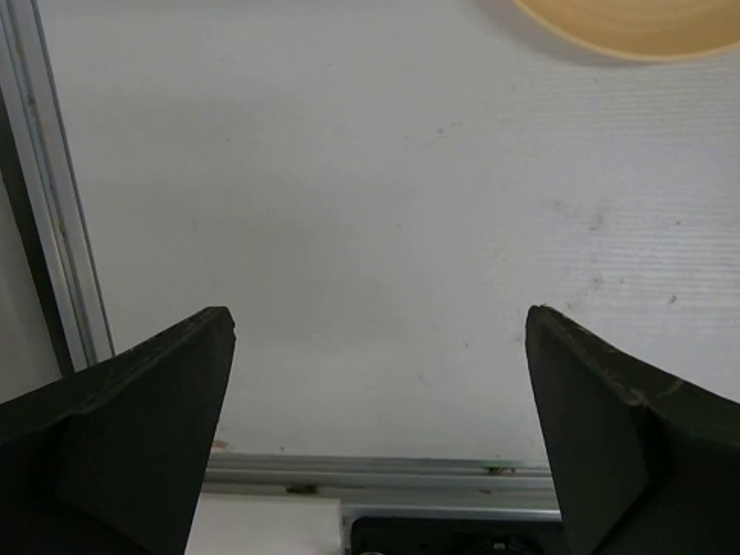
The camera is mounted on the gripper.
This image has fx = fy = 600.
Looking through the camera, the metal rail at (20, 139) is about 13.4 in away.
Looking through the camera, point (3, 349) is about 15.5 in away.
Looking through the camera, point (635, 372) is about 3.7 in away.
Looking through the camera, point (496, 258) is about 12.7 in away.
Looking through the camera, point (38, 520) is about 2.9 in away.
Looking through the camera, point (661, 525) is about 2.9 in away.
